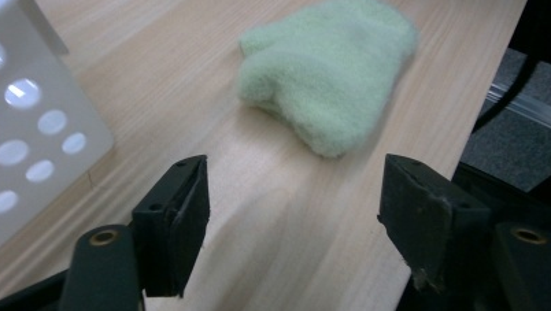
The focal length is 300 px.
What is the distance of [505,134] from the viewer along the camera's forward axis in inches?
40.04

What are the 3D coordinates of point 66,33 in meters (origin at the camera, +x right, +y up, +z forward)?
(-0.123, 0.072, 0.172)

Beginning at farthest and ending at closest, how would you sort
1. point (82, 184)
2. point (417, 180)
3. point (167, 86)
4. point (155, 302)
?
1. point (167, 86)
2. point (82, 184)
3. point (155, 302)
4. point (417, 180)

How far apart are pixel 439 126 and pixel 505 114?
3.816 ft

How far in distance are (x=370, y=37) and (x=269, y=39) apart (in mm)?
53

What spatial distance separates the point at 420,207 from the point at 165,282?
0.07 m

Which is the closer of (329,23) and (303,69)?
(303,69)

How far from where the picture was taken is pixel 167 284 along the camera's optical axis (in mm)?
67

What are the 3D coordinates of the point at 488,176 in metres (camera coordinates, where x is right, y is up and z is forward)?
(0.249, -0.024, 0.347)

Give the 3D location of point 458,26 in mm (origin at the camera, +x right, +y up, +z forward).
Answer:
(124, 87, 201)

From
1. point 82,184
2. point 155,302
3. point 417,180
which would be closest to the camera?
point 417,180

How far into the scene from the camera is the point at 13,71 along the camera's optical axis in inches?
3.19

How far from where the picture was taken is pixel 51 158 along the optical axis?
109mm

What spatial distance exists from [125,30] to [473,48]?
21.8 centimetres

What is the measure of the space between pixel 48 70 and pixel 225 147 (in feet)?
0.24

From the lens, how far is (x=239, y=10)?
0.19 meters

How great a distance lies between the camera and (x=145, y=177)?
0.13m

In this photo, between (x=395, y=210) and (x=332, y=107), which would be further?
(x=332, y=107)

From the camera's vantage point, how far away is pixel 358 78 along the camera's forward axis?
0.453ft

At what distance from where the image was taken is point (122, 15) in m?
0.18

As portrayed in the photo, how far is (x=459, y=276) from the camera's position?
0.224ft

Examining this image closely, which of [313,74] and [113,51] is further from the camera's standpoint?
[113,51]

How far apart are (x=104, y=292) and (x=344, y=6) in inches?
7.12
